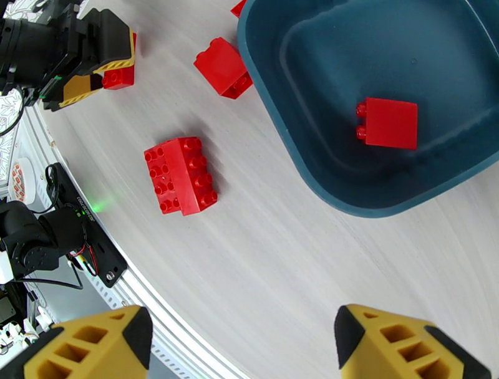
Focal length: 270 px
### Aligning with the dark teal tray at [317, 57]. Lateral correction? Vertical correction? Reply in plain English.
Aiming the tool tip at the dark teal tray without moving forward requires 53mm right and 97mm up.

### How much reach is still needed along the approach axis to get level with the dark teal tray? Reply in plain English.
Projected onto the approach axis, the distance from the fingertips to the dark teal tray comes to 153mm.

